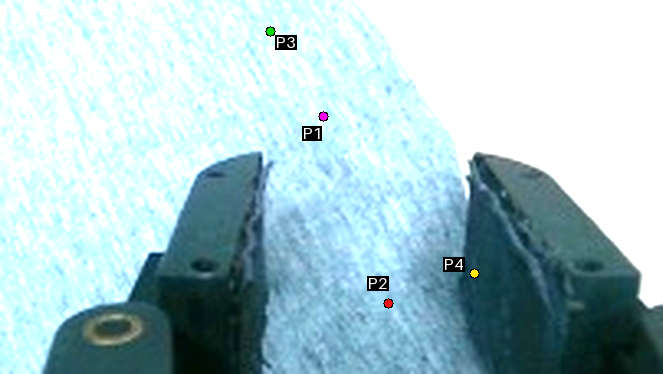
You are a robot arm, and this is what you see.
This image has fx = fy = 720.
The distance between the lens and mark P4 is 0.088 m.
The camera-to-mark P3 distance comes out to 0.109 m.
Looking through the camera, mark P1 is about 0.097 m away.
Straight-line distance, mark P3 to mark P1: 0.020 m.
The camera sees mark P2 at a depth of 0.090 m.
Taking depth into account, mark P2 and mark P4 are 0.011 m apart.
